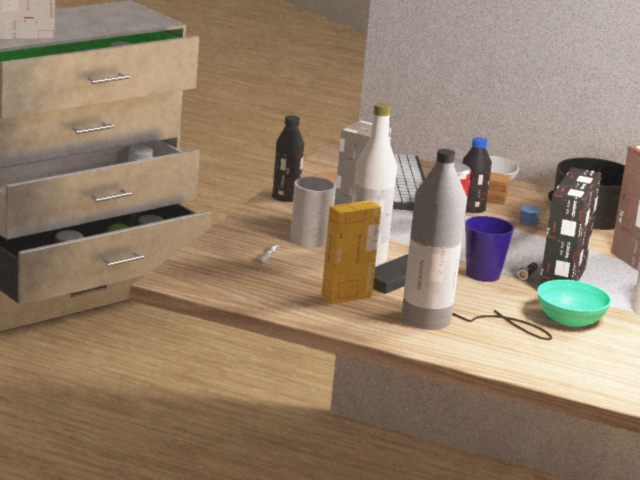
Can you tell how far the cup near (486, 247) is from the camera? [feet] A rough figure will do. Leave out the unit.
10
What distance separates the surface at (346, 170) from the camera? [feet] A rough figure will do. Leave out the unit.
11
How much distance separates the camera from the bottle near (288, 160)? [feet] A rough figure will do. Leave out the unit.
11
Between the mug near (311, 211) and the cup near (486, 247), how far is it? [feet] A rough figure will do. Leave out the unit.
1
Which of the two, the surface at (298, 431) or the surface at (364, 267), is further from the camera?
surface at (298, 431)
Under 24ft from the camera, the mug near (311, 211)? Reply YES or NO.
YES
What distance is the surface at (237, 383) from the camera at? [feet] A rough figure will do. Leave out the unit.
14
